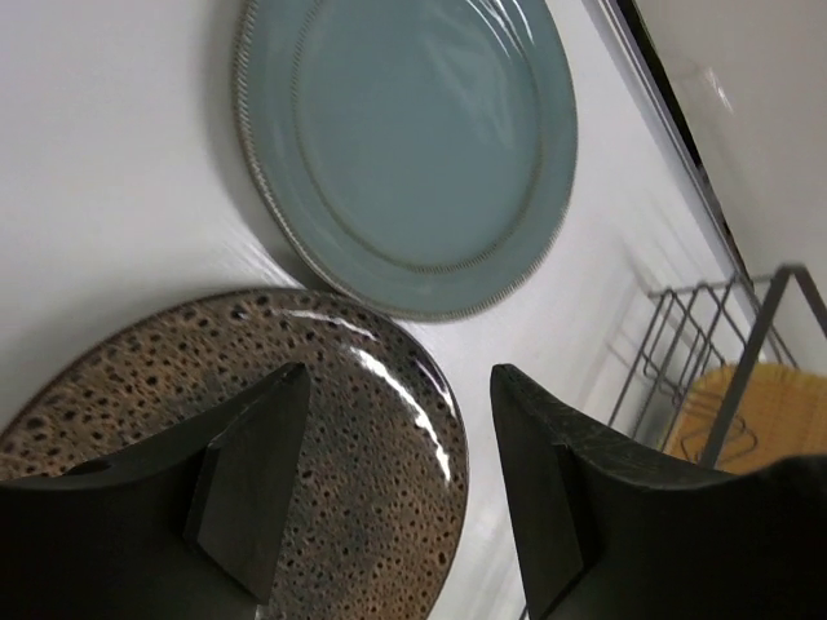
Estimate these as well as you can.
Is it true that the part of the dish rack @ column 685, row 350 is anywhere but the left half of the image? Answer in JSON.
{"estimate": "yes"}
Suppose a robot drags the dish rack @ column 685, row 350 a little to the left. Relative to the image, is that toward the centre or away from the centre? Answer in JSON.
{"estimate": "toward the centre"}
